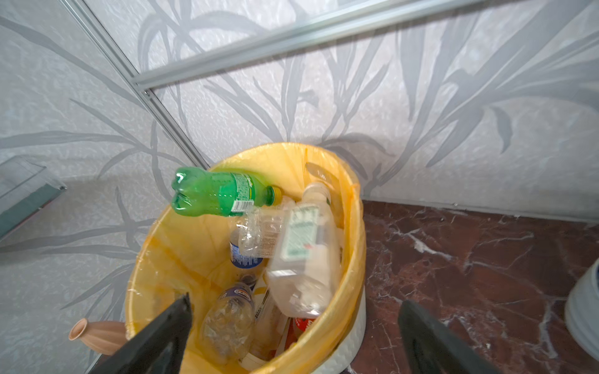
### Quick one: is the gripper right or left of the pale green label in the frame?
Left.

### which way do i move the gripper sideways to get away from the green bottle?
Right.

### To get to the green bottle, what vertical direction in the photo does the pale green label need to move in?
Up.

